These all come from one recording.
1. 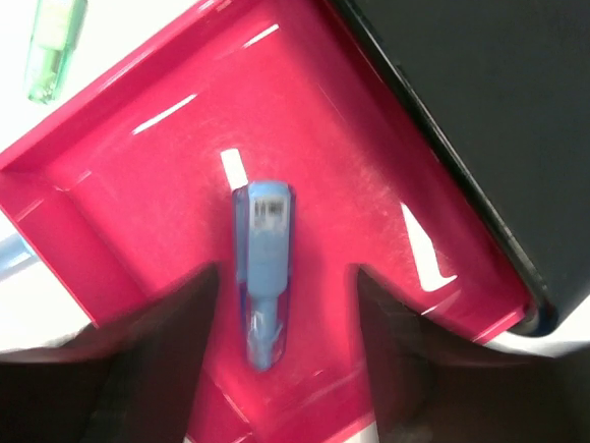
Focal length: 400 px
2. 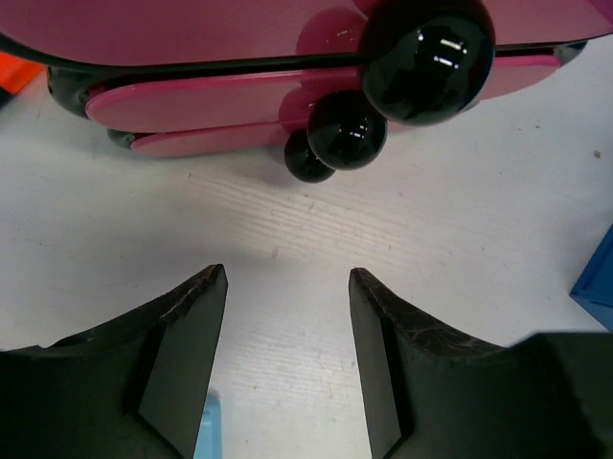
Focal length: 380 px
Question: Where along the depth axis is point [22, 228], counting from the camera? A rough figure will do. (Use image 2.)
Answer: 21 centimetres

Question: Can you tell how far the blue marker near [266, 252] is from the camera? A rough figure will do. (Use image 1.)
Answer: 17 centimetres

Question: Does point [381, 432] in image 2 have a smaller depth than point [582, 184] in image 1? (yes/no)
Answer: Yes

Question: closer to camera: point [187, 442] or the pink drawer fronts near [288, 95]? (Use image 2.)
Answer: Point [187, 442]

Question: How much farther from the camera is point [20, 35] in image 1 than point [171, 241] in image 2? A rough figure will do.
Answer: 5 centimetres

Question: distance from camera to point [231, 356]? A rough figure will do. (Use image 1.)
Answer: 18 centimetres

